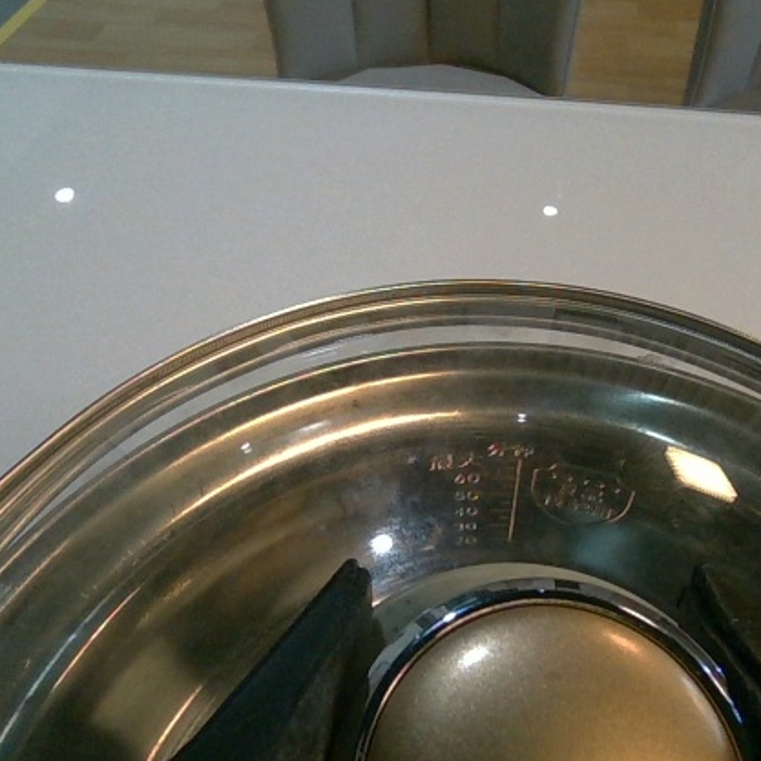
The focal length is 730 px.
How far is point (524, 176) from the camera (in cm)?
48.8
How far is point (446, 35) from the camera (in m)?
1.15
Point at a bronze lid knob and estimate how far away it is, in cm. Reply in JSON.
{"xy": [557, 747], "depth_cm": 7.6}
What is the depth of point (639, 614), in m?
0.08
